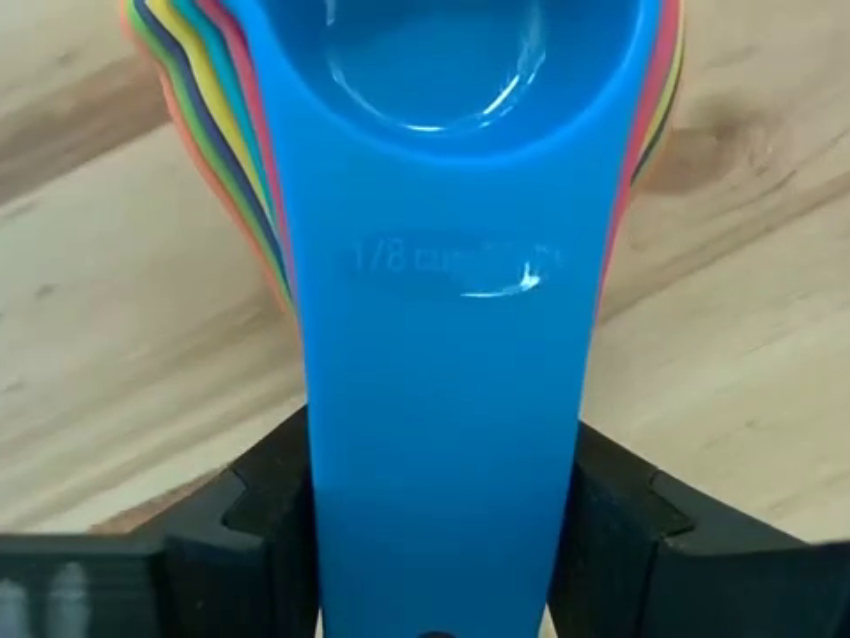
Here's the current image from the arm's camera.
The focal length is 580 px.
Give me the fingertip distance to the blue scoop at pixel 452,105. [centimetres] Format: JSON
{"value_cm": 6.1}
